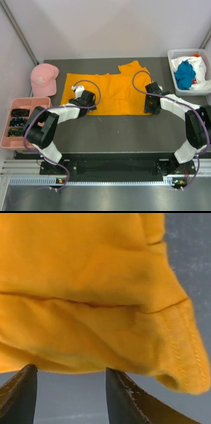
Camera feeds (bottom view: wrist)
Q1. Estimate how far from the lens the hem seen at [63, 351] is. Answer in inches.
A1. 5.2 inches

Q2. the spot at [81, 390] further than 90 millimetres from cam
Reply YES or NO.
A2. YES

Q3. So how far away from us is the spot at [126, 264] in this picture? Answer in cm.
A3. 12.0 centimetres

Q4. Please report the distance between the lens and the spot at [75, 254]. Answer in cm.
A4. 12.3 centimetres

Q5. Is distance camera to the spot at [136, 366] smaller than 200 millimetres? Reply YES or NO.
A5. YES

